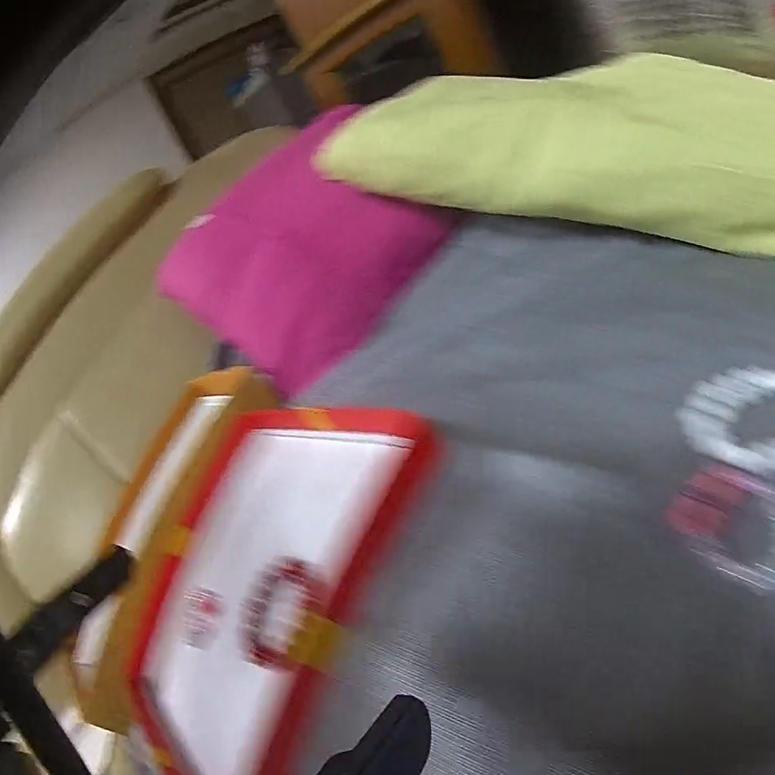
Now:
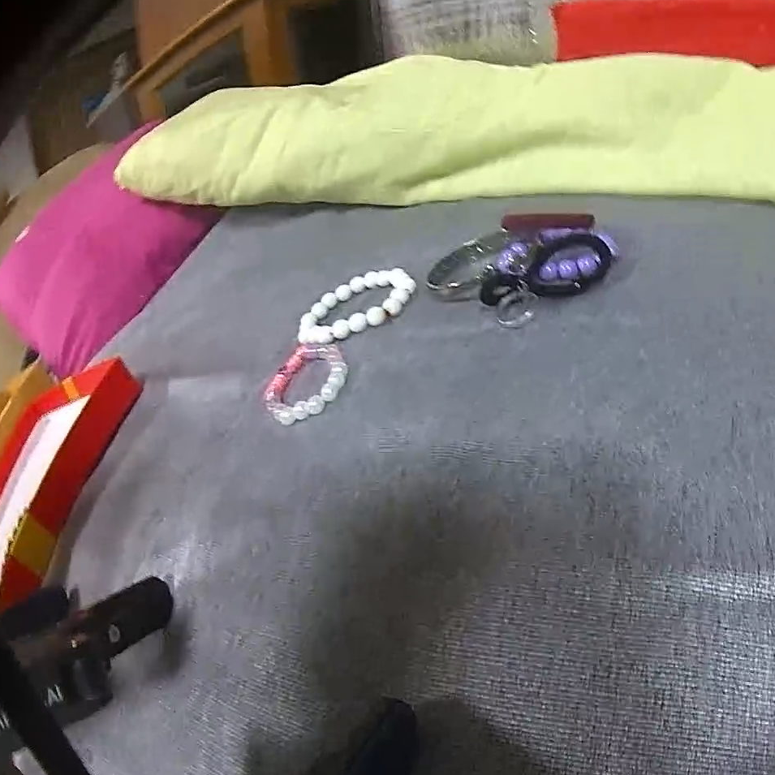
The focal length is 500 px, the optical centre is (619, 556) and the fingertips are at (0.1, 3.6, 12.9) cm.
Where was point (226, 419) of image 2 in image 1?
[628, 543]
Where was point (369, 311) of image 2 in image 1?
out of view
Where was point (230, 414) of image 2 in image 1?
[629, 536]
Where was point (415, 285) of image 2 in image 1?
out of view
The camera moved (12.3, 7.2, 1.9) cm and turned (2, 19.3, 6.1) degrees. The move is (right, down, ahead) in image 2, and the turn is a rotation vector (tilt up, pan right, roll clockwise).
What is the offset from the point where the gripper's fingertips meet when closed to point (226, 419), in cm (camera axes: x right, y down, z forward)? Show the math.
In image 1: (628, 543)
Lens distortion: too large to triangulate
Estimated depth: about 17.6 cm
Right of the camera: about -18.7 cm
Down from the camera: about -6.5 cm
From the fingertips = (right, down, depth) - fingertips = (-18.7, -6.5, 17.6) - (0.1, 3.6, 12.9) = (-18.8, -10.1, 4.7) cm
Between the fingers? no
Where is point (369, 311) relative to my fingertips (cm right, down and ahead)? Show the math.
In image 1: out of view, so can't triangulate
Estimated depth: about 19.5 cm
Right of the camera: about -11.9 cm
Down from the camera: about -11.7 cm
From the fingertips = (right, down, depth) - fingertips = (-11.9, -11.7, 19.5) - (0.1, 3.6, 12.9) = (-12.0, -15.3, 6.6) cm
Between the fingers? no
